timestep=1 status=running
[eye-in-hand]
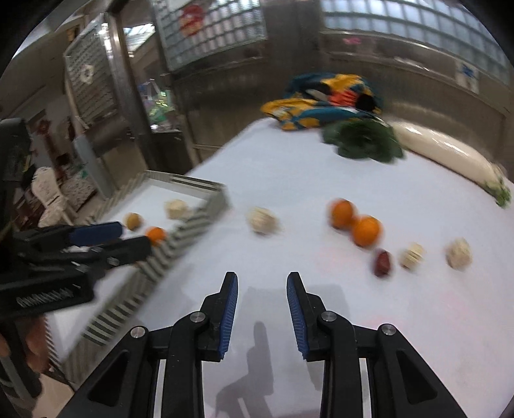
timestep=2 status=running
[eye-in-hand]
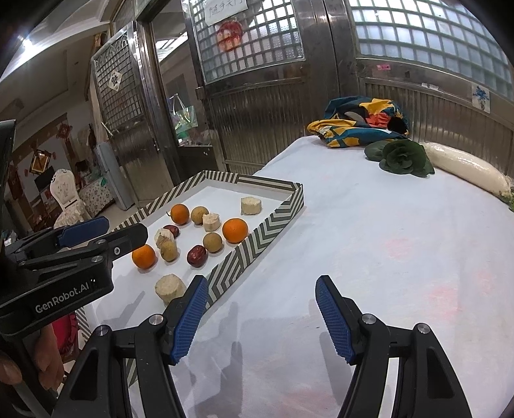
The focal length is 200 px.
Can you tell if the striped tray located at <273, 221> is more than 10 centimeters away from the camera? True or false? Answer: True
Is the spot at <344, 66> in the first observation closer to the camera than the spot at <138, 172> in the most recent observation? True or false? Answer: True
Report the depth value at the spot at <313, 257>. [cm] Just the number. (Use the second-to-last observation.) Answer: 19.7
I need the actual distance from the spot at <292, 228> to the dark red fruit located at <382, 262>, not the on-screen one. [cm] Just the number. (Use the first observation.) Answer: 10.9
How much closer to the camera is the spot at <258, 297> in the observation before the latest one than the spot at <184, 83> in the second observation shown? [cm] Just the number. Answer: 130.0
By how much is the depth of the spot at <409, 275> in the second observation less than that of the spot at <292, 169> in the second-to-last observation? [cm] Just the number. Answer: 17.3
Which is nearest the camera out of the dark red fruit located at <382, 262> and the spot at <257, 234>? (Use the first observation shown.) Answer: dark red fruit located at <382, 262>
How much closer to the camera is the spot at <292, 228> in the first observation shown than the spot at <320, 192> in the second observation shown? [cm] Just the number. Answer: 9.7
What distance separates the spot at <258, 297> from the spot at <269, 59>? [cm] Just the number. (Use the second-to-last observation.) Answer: 74.9
